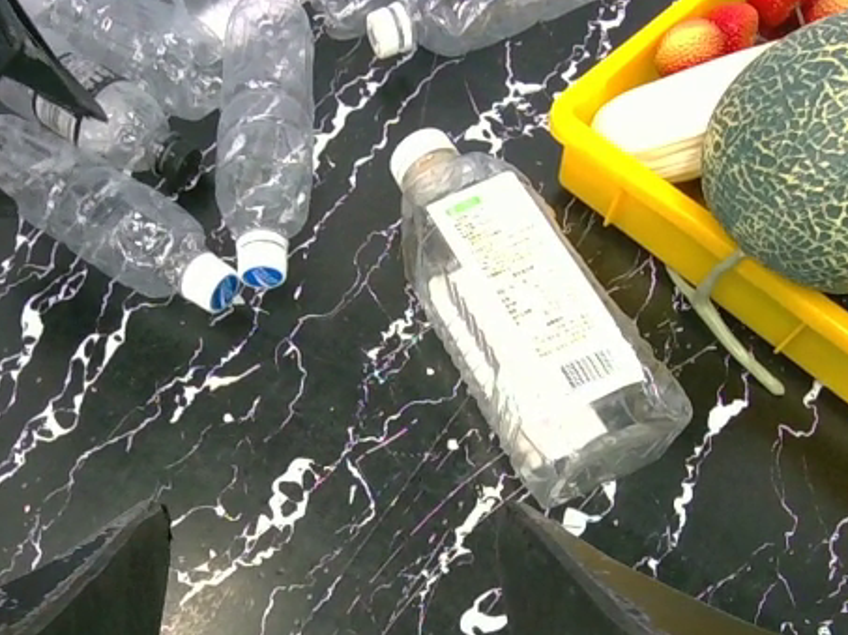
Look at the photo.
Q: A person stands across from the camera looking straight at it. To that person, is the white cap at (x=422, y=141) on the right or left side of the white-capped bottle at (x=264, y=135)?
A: left
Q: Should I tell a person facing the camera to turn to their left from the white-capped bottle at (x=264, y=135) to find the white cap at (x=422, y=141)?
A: yes
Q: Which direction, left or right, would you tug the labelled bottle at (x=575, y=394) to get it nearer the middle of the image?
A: left
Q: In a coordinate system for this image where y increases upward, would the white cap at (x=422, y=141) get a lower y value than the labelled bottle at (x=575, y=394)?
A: no
